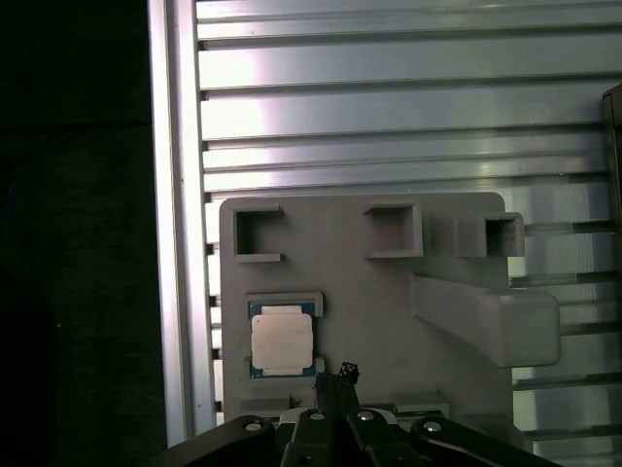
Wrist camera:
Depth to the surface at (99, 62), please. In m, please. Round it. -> 1.12
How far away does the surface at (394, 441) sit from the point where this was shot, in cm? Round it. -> 10
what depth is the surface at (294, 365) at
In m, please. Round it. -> 0.27
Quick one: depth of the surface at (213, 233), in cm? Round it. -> 30
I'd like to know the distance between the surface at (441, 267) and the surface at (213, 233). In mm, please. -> 176
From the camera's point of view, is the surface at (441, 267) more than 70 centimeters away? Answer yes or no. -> no
